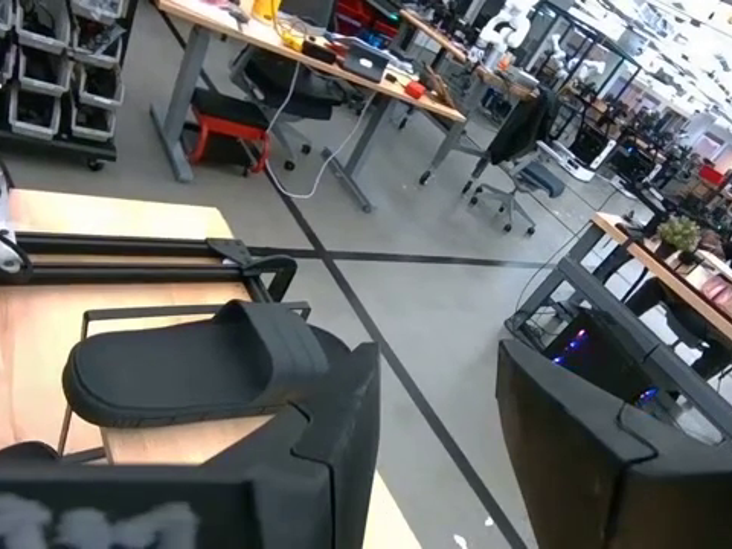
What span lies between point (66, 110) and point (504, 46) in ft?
9.166

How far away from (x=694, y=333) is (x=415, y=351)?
1459 millimetres

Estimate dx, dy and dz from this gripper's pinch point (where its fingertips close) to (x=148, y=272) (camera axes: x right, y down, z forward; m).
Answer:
(-0.301, -0.022, 0.553)

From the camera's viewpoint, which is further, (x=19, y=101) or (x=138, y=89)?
(x=138, y=89)

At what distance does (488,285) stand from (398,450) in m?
1.650

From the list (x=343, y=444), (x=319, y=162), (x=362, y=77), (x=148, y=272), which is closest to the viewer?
(x=343, y=444)

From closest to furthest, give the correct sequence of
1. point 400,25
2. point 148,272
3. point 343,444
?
point 343,444, point 148,272, point 400,25

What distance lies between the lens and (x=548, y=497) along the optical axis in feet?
0.254

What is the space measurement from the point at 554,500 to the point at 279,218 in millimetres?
2531

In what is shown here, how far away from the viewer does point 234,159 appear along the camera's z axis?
2657 millimetres

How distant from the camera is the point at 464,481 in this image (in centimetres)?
183.5

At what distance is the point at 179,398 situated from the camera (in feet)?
1.196

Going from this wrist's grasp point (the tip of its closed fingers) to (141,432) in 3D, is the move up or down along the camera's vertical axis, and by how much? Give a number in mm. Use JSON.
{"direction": "down", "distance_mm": 95}

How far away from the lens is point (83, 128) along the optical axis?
6.503 ft

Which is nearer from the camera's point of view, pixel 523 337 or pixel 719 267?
pixel 719 267

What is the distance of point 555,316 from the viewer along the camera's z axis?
291.6cm

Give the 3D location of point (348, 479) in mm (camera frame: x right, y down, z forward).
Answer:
(-2, 28, 68)

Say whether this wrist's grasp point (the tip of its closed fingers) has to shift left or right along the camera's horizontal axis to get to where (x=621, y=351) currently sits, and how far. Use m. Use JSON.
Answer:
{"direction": "right", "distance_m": 1.197}

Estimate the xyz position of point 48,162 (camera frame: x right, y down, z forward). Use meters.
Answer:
(-1.258, -0.444, 2.002)

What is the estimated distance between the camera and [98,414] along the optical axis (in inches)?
13.25

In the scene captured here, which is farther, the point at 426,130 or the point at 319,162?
the point at 426,130

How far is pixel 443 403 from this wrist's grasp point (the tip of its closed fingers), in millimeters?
2103

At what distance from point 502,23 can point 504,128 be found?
826mm

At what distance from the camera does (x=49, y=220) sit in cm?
66.0

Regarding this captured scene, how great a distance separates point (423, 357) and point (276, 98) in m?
1.546

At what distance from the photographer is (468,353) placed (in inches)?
98.81

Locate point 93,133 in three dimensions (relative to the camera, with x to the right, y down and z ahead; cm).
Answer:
(-108.4, -56.3, 201.0)
